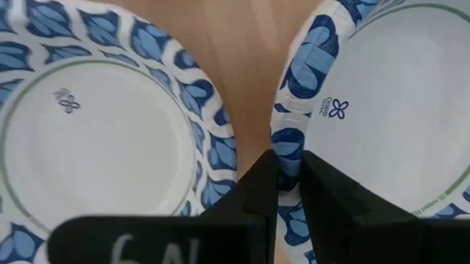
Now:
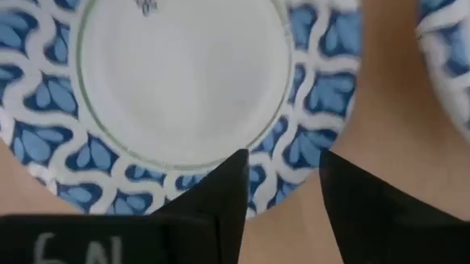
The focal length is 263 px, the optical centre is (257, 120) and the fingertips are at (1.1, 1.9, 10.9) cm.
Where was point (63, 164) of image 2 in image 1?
out of view
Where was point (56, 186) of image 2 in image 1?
out of view
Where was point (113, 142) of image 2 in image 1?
[37, 227]
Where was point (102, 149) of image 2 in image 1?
[26, 237]
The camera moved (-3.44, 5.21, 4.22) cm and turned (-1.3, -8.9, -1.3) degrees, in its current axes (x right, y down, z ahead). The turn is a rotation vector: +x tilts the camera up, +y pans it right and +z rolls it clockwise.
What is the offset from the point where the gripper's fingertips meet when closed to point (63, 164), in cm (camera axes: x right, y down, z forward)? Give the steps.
In image 1: out of view, so can't triangulate
Depth: about 13.4 cm
Right of the camera = (x - centre x) * depth / focal length = (63 - 257) * 13.4 / 263 = -9.9 cm
Down from the camera = (y - centre y) * depth / focal length = (164 - 120) * 13.4 / 263 = 2.2 cm
From the fingertips = (right, down, depth) - fingertips = (-9.9, 2.2, 13.4) - (1.1, 1.9, 10.9) = (-11.0, 0.3, 2.5) cm
Between the fingers? no
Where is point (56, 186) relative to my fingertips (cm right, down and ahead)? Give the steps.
In image 1: out of view, so can't triangulate
Depth: about 12.9 cm
Right of the camera: about -10.0 cm
Down from the camera: about 3.3 cm
From the fingertips = (right, down, depth) - fingertips = (-10.0, 3.3, 12.9) - (1.1, 1.9, 10.9) = (-11.1, 1.4, 2.0) cm
Between the fingers? no
